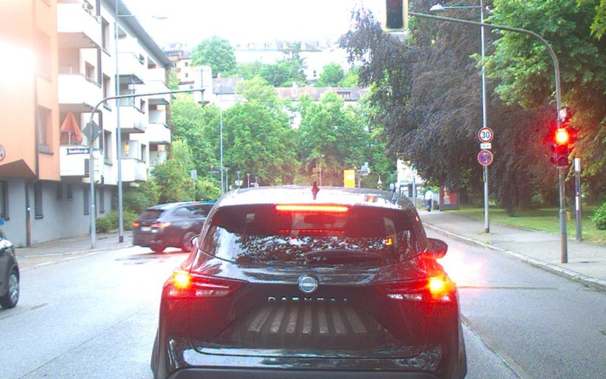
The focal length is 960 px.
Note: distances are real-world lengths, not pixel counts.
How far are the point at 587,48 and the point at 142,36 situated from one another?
36.6 metres

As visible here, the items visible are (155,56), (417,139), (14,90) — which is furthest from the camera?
(155,56)

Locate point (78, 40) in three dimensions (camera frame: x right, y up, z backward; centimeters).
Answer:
(-945, 600, -4127)

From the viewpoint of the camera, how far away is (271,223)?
5.21 metres

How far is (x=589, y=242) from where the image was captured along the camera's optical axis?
95.1ft

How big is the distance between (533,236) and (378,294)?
98.4ft

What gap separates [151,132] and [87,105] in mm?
25061

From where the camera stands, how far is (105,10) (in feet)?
165

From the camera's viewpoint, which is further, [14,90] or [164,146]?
[164,146]

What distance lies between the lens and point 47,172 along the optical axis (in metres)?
37.3

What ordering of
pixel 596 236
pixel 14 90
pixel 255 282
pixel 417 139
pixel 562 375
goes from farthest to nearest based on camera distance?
pixel 417 139 > pixel 14 90 > pixel 596 236 > pixel 562 375 > pixel 255 282

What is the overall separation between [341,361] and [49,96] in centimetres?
3458

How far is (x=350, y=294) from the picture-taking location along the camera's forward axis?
5.09 m

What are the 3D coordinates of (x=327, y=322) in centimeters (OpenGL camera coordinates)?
(13, -67, -509)

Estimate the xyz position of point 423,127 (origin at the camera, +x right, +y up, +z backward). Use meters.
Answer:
(7.05, 3.44, -56.00)

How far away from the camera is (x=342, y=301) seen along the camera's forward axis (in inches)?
201

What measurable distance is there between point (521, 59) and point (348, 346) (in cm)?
2799

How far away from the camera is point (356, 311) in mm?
5095

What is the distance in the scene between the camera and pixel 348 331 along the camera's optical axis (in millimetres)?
5117

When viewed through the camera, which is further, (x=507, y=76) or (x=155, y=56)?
(x=155, y=56)

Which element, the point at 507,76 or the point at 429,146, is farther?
the point at 429,146

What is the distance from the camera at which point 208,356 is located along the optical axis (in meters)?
5.18

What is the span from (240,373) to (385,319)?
2.66 feet
